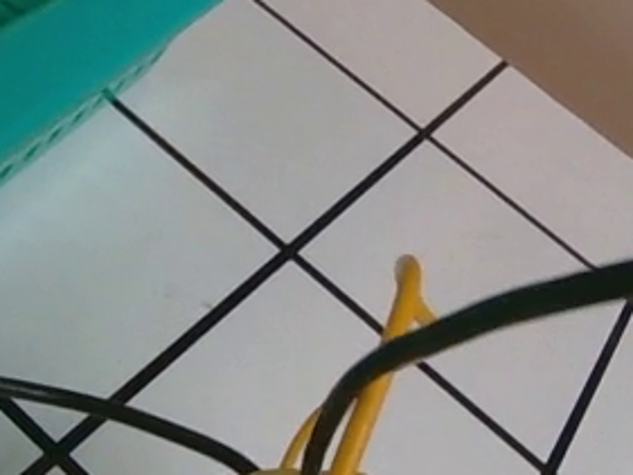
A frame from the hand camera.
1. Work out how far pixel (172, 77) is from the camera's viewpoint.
Pixel (172, 77) sits about 305 mm away.
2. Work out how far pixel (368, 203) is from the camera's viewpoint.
Pixel (368, 203) sits about 307 mm away.
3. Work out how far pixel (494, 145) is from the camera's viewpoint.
Pixel (494, 145) sits about 365 mm away.
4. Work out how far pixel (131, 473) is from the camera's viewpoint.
Pixel (131, 473) sits about 207 mm away.
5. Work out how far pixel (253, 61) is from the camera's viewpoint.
Pixel (253, 61) sits about 331 mm away.
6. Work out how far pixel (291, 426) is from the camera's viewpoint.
Pixel (291, 426) sits about 234 mm away.
